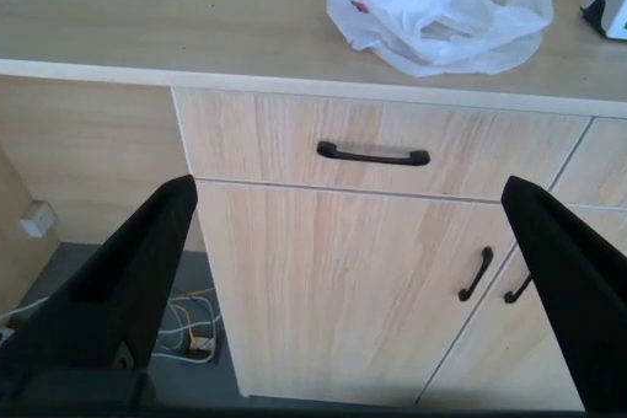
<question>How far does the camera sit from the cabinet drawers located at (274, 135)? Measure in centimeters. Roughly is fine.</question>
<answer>46</answer>
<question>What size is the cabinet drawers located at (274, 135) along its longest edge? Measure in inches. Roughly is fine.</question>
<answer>17</answer>
